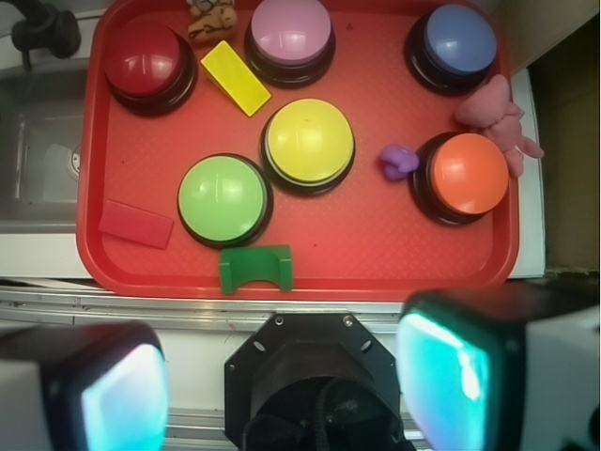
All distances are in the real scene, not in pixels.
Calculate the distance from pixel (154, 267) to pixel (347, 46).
11.3 in

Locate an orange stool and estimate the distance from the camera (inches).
There isn't an orange stool in this view.

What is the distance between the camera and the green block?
10.8 in

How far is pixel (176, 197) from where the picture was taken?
11.4 in

